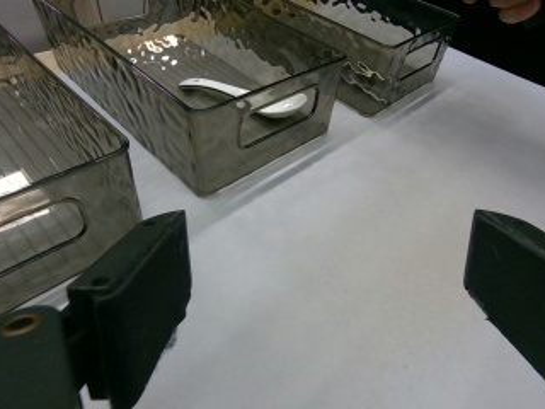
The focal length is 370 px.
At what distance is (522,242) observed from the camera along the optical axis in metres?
0.074

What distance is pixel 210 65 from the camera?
425 mm

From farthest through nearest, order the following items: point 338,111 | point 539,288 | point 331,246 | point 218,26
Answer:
point 218,26 > point 338,111 > point 331,246 > point 539,288

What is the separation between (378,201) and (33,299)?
9.53 inches

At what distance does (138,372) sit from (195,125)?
0.186 meters

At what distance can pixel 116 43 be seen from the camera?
1.382 feet

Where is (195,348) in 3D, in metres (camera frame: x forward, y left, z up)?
(0.207, 0.042, -0.079)

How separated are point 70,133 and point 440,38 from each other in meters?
0.378

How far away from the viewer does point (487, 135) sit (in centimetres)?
38.0

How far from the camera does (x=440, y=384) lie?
0.656ft

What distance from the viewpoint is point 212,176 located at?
0.274 meters

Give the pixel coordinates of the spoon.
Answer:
[235, 92]

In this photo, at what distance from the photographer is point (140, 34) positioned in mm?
436

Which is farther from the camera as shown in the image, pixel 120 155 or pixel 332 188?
pixel 332 188

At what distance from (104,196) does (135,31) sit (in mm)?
301

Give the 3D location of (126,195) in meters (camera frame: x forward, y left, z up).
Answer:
(0.221, 0.084, 0.005)

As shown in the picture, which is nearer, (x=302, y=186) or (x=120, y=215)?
(x=120, y=215)

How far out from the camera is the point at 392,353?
21.1cm
